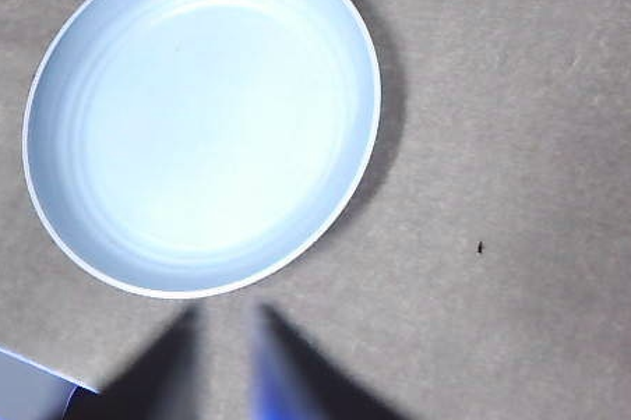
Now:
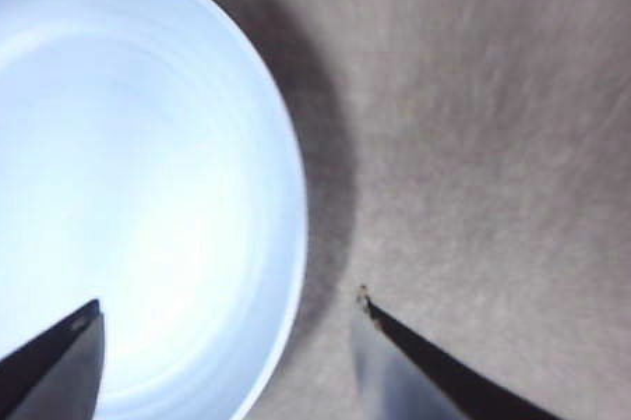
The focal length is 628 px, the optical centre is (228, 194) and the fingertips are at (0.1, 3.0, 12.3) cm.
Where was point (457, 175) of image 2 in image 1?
[473, 102]
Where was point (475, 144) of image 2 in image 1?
[486, 84]
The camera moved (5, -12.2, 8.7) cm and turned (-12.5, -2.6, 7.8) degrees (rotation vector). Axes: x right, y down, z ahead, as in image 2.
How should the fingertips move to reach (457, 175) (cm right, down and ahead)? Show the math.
In image 1: (473, 102)
Lens distortion: small
Corrected for the turn = (473, 102) rotated by (12.5, 2.6, -7.8) degrees = (498, -86)
Shift in y = -86 - 175 = -261 px
Pixels from centre = -86 - 194 = -280 px
Depth = (focal length × move down - pixels from centre × move ahead) / shift = (628 × (-12.2) - (-280) × 8.7) / (-261) = (-7661.6 - (-2436)) / (-261) = -5225.6 / (-261) = 20.0 cm
Right of the camera = (x - centre x) × depth / focal length = (457 - 228) × 20.0 / 628 = 7.3 cm
Down from the camera = (y - centre y) × depth / focal length = (175 - 194) × 20.0 / 628 = -0.6 cm
From the fingertips = (right, down, depth) - fingertips = (7.3, -0.6, 20.0) - (0.1, 3.0, 12.3) = (7.2, -3.6, 7.7) cm
If I closed now, would that point be between the fingertips? no
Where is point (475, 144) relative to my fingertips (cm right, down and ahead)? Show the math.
In image 1: (486, 84)
Lens distortion: small
Corrected for the turn = (486, 84) rotated by (12.5, 2.6, -7.8) degrees = (511, -109)
Shift in y = -109 - 144 = -253 px
Pixels from centre = -109 - 194 = -303 px
Depth = (focal length × move down - pixels from centre × move ahead) / shift = (628 × (-12.2) - (-303) × 8.7) / (-253) = (-7661.6 - (-2636.1)) / (-253) = -5025.5 / (-253) = 19.9 cm
Right of the camera = (x - centre x) × depth / focal length = (475 - 228) × 19.9 / 628 = 7.8 cm
Down from the camera = (y - centre y) × depth / focal length = (144 - 194) × 19.9 / 628 = -1.6 cm
From the fingertips = (right, down, depth) - fingertips = (7.8, -1.6, 19.9) - (0.1, 3.0, 12.3) = (7.7, -4.6, 7.6) cm
If I closed now, would that point be between the fingertips? no
